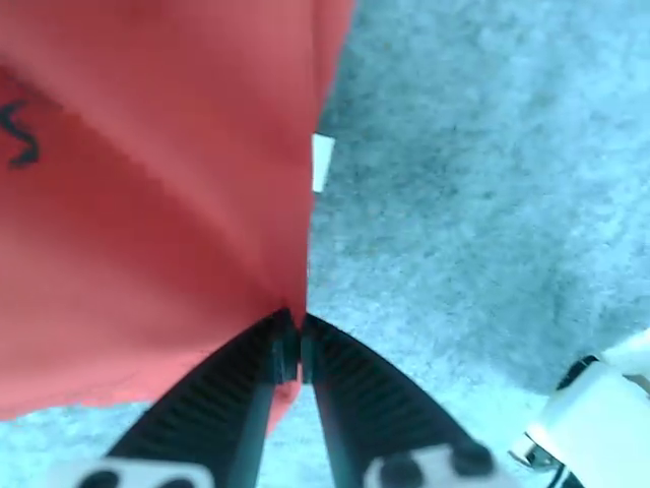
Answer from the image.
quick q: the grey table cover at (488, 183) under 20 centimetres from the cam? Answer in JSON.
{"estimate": true}

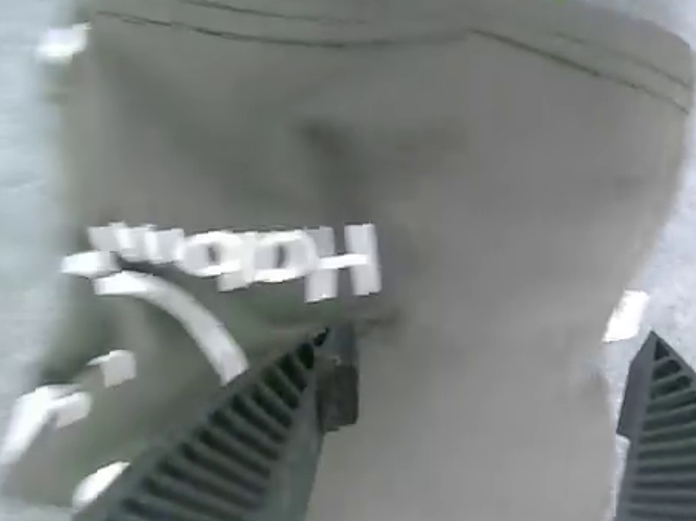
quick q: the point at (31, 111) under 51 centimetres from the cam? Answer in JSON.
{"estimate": true}

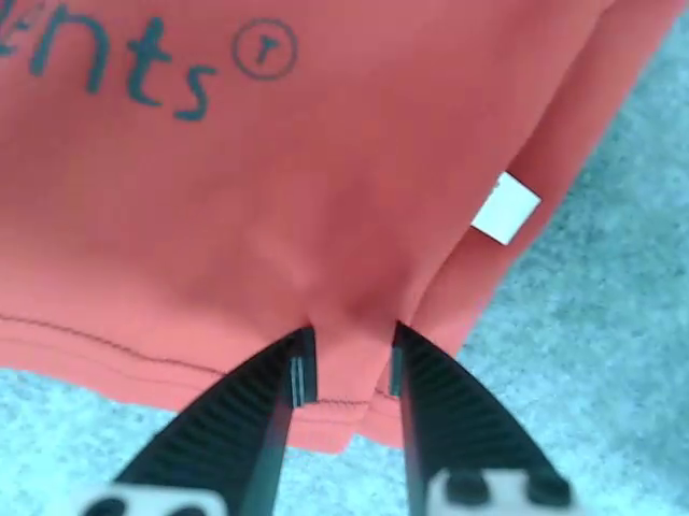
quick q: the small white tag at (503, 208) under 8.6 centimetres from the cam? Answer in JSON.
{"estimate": false}

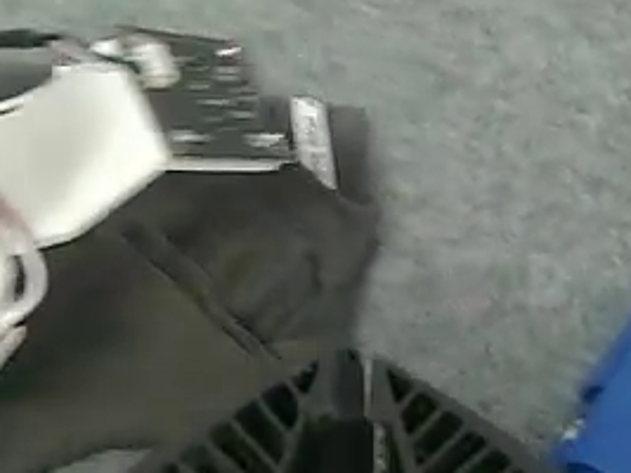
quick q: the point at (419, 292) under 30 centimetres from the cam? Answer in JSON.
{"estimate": false}

